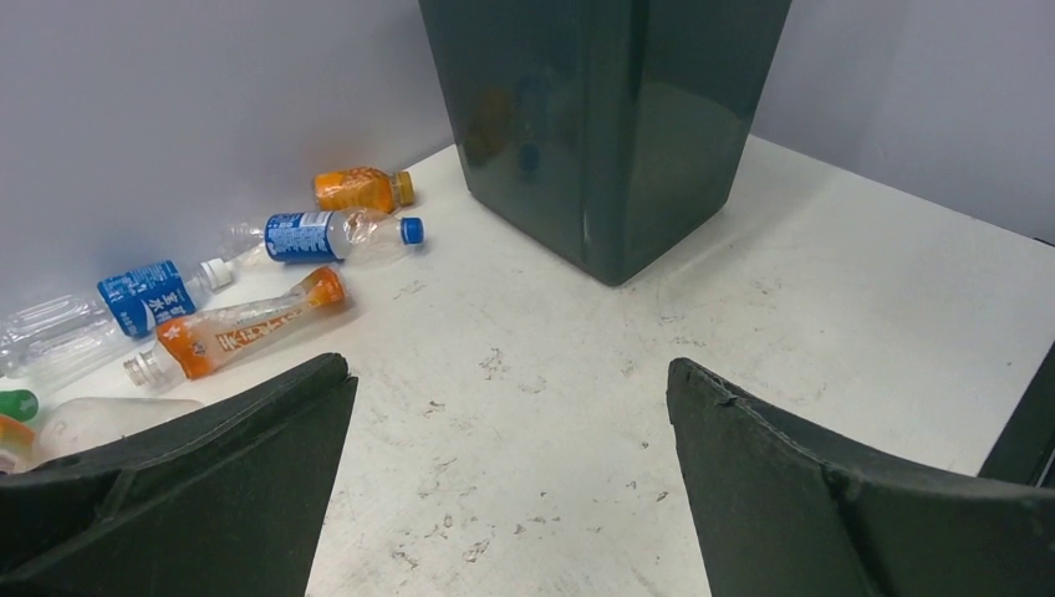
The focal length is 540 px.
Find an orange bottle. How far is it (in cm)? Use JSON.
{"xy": [361, 187], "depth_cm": 64.1}
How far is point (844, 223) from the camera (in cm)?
61.2
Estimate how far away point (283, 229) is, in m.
0.59
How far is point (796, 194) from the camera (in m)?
0.65
